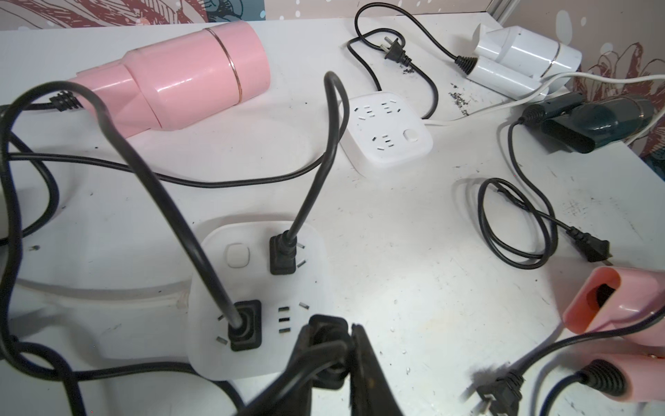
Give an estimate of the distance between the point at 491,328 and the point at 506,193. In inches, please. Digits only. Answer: 6.2
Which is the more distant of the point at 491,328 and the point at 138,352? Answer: point at 491,328
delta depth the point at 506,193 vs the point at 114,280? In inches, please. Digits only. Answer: 4.5
